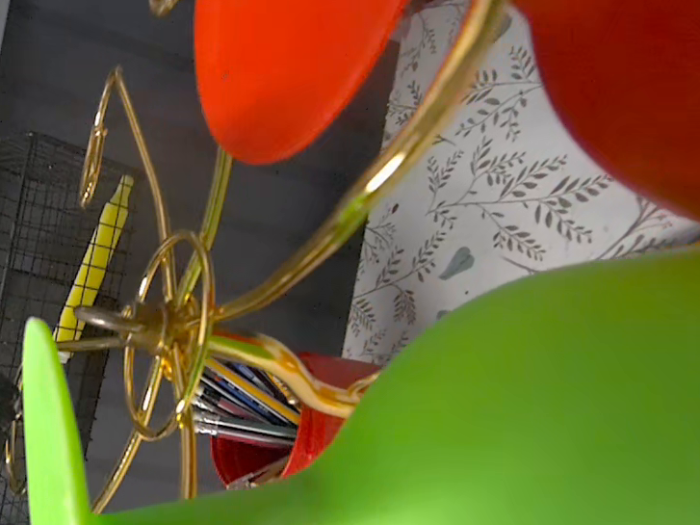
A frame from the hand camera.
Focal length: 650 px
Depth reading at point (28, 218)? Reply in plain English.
Close to 18.7 inches.
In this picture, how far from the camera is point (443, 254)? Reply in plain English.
The depth is 22.3 inches.
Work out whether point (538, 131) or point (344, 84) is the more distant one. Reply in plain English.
Looks like point (538, 131).
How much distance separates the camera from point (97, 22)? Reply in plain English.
20.7 inches from the camera.
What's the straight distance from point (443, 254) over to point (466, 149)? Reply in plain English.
3.1 inches or so.
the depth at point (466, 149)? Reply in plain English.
Around 22.6 inches.
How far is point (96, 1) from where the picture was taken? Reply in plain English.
About 20.7 inches from the camera.
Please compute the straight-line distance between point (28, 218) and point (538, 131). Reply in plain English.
It comes to 14.7 inches.
